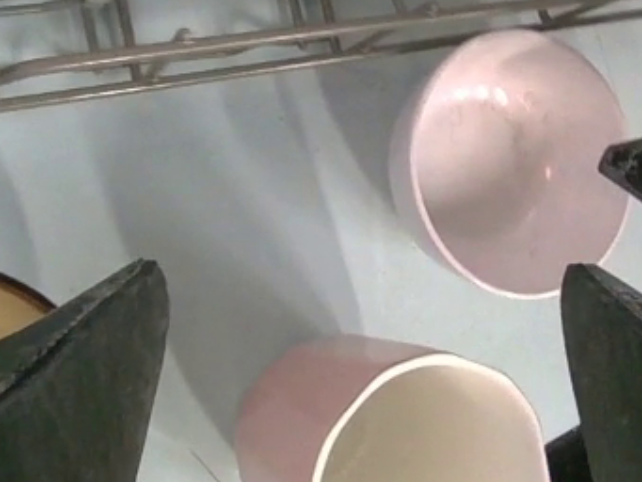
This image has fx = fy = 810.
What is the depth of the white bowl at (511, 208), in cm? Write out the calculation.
True span ~ 10.6 cm
Edge pixels: (444, 260), (595, 69)
Span in pixels = sqrt((595 - 444)**2 + (260 - 69)**2) = 243 px
Distance = focal length * true span / span in pixels = 810 * 10.6 / 243 = 35.3 cm
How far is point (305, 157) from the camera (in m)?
0.351
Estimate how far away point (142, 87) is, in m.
0.306
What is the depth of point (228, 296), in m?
0.333
